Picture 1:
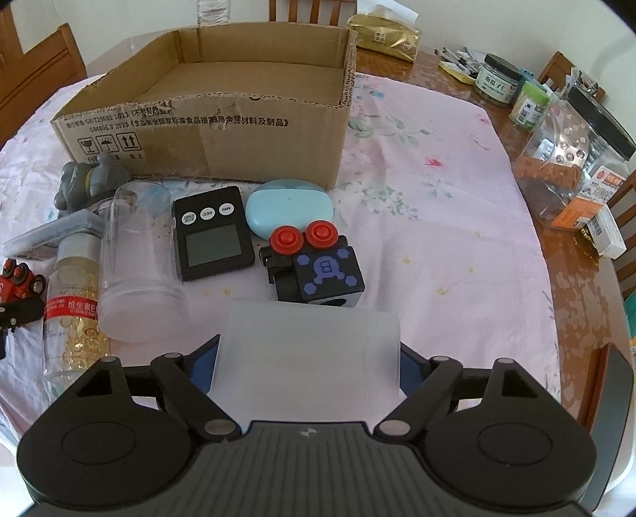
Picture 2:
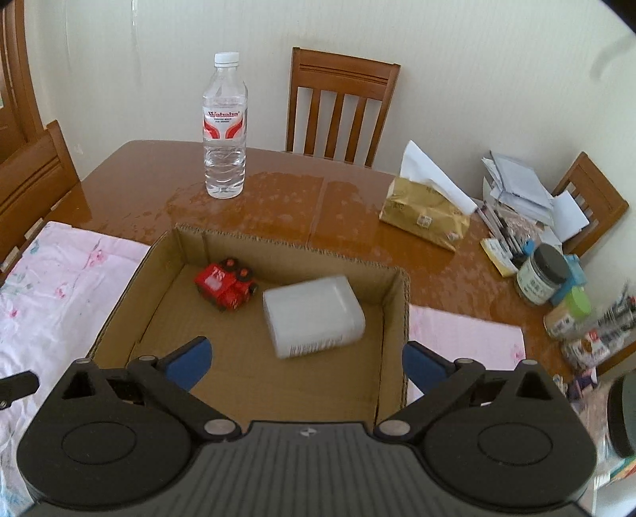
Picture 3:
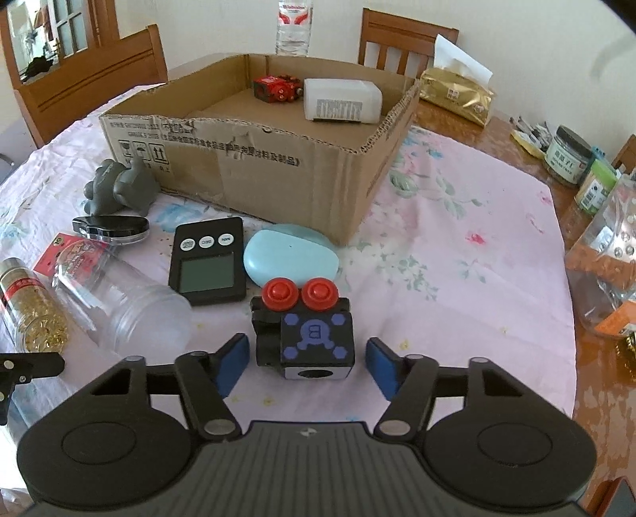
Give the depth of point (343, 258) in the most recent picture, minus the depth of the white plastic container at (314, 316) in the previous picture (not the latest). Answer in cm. -5.9 cm
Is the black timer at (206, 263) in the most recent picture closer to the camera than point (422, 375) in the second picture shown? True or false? false
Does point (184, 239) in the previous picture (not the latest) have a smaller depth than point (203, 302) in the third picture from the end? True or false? false
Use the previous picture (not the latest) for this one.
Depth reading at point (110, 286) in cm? 30.4 cm
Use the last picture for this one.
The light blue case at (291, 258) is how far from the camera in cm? 17.3 cm
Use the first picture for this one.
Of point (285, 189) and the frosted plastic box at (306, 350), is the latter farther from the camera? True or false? false
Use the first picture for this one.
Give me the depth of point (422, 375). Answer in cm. 10.1 cm
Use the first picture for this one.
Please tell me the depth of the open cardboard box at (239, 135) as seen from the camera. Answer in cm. 17.8 cm
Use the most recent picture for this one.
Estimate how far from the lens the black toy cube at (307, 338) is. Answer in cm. 13.7 cm
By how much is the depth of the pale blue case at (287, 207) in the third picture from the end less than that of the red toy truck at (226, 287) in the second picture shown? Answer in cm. 9.4 cm
